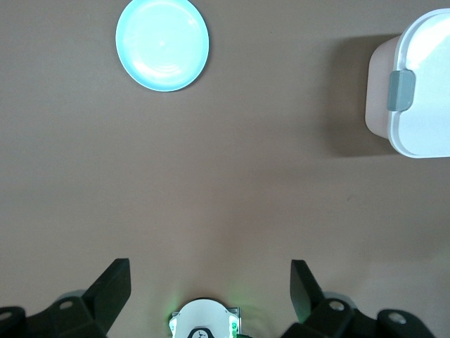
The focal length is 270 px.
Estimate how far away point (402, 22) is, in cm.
56.1
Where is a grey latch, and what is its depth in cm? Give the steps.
Pixel: (402, 89)
Edges: (399, 111), (403, 70)
Span in the image = √((403 − 399)² + (111 − 70)²) = 41 px
Real span ≈ 6.6 cm
Distance from the camera = focal length × real span / span in the image = 270 × 6.6 / 41 = 43.5 cm
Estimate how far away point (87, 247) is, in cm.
67.9
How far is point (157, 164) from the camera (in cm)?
62.6
